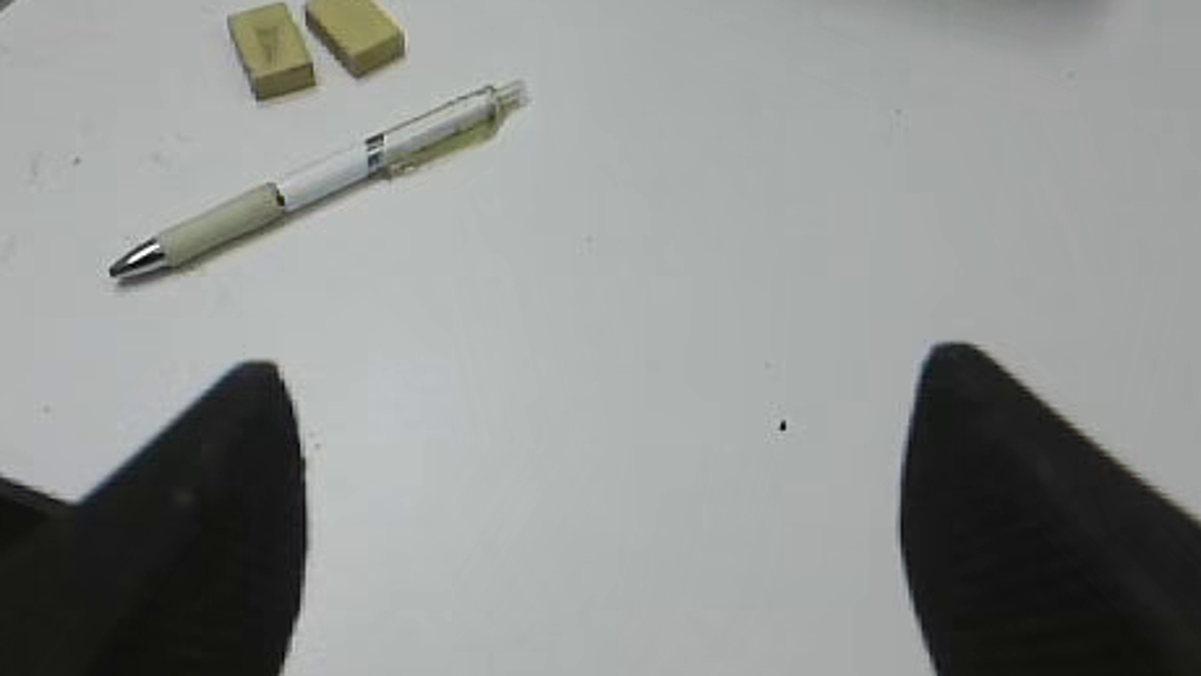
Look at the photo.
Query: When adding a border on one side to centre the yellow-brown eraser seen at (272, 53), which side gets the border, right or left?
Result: left
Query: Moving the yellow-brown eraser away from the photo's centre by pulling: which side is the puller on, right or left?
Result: left
